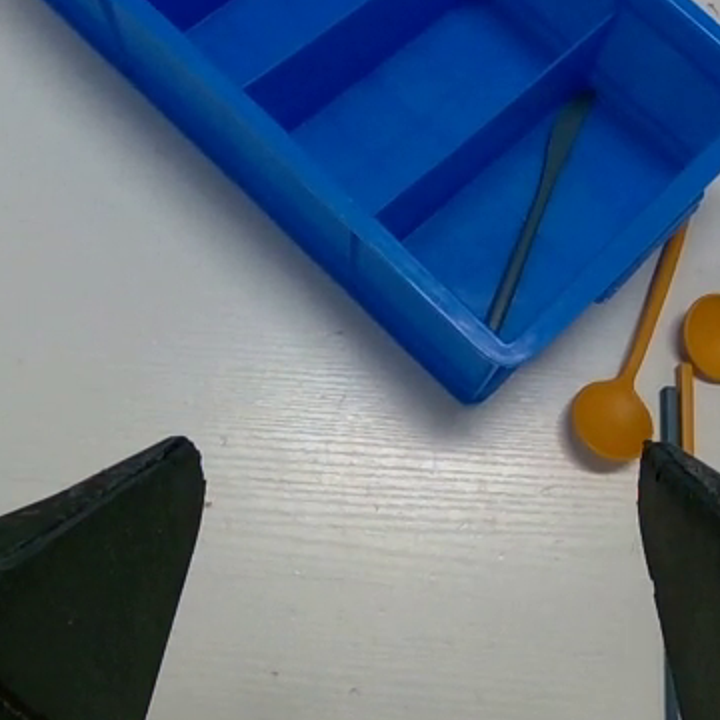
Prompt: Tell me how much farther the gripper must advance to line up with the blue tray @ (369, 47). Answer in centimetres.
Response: 30 cm

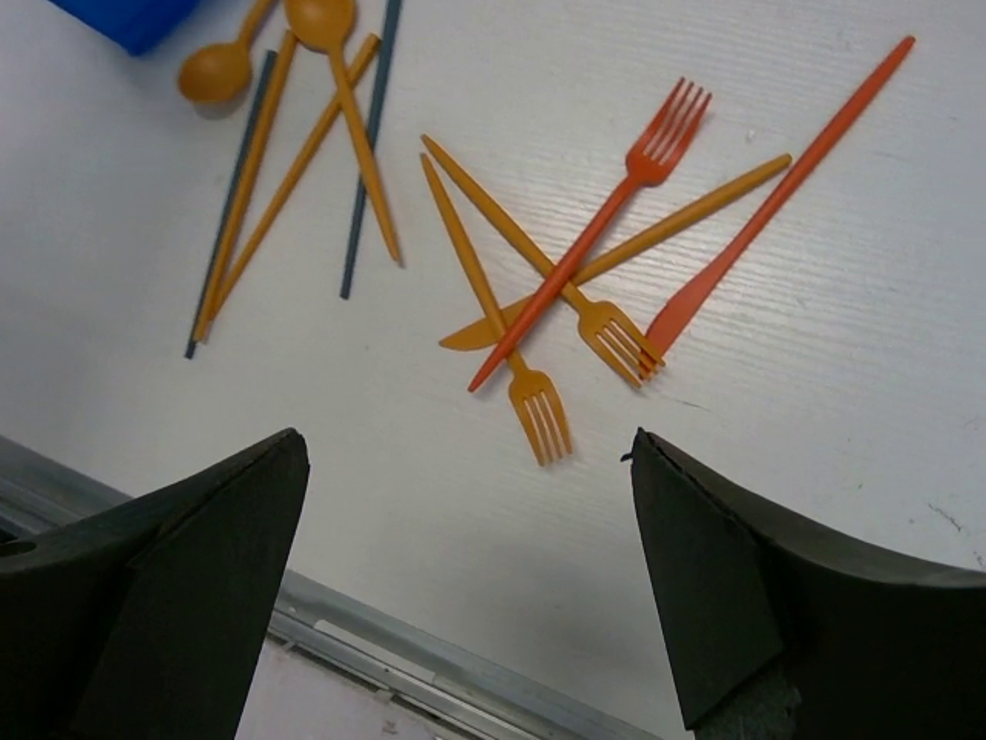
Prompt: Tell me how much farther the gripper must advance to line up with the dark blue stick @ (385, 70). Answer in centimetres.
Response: 26 cm

